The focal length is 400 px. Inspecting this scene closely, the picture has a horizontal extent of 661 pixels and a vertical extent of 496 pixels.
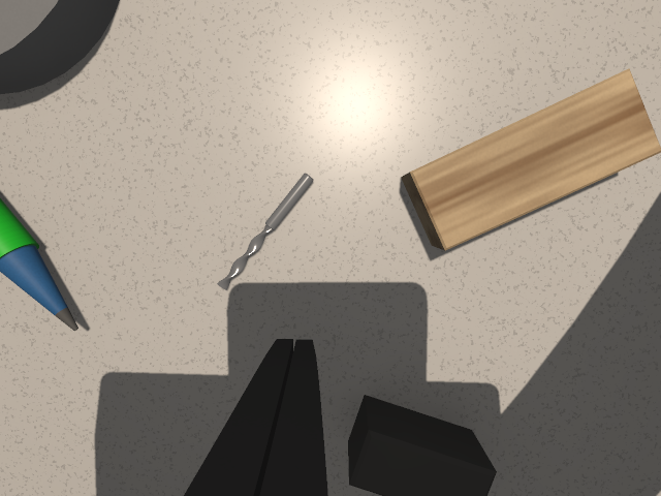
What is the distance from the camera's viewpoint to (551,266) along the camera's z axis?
153 millimetres

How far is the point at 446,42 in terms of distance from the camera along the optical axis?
0.147m

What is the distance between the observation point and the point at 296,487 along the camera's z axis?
0.068 metres

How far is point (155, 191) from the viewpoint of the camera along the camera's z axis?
155 mm

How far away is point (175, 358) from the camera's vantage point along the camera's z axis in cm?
16.1

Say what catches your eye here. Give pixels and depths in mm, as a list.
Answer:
- block (414, 454): 132 mm

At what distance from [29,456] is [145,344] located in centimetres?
7.0

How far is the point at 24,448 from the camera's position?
0.167 meters

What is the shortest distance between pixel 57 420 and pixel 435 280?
164mm

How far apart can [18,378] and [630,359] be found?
0.244m

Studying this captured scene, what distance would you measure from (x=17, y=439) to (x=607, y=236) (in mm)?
250

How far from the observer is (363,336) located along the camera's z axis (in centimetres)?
15.8

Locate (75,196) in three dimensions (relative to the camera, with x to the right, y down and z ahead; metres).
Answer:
(-0.099, -0.020, 0.156)

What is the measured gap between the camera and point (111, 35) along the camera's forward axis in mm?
150

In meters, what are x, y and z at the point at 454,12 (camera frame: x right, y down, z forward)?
(0.045, -0.085, 0.146)
